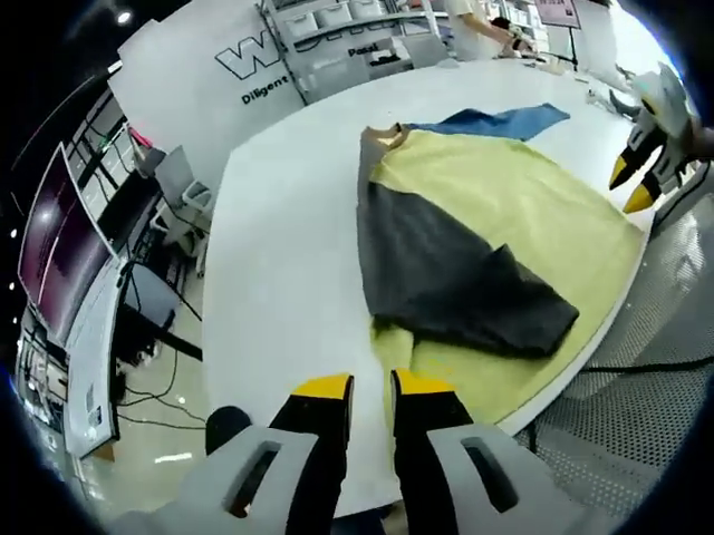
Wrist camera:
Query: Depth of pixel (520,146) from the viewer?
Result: 10.6 inches
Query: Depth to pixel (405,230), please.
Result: 9.1 inches
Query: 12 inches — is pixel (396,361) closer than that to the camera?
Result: Yes
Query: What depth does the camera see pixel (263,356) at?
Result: 8.3 inches
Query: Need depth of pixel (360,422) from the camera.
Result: 5.9 inches
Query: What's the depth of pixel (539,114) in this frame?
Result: 12.7 inches
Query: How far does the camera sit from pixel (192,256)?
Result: 72.0 inches
